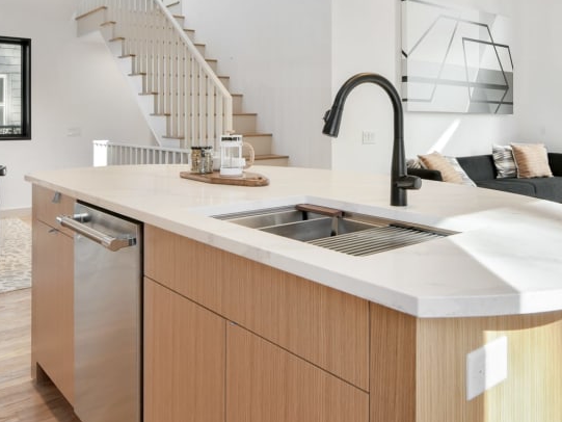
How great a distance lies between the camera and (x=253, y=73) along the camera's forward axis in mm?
5132

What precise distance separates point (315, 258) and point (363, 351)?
18 cm

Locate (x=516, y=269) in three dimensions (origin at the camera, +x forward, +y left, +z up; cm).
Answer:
(95, -41, -10)

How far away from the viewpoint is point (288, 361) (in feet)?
3.65

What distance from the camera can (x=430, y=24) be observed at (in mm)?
5755

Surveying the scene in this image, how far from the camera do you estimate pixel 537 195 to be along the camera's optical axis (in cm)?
582

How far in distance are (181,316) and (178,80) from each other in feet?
12.7

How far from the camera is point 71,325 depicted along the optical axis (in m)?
2.17

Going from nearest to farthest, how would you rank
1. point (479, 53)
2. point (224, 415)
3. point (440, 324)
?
point (440, 324) < point (224, 415) < point (479, 53)

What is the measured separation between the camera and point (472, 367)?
0.91 meters

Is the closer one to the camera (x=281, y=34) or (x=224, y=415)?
(x=224, y=415)

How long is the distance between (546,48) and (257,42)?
3.98 meters

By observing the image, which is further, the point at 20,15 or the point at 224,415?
the point at 20,15

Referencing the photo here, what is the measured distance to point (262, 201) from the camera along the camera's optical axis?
1.75 m

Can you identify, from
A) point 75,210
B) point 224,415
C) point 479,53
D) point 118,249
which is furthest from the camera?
point 479,53

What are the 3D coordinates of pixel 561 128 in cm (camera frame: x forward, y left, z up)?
(666, -356, 105)

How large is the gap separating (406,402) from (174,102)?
455 centimetres

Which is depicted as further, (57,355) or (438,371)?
(57,355)

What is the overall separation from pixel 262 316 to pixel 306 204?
0.66 meters

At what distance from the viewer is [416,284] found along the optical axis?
0.87 metres

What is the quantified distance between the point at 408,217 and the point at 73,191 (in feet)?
4.01

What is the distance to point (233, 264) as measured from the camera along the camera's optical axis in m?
1.25

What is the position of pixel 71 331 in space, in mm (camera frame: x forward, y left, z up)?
(2173, 734, -407)
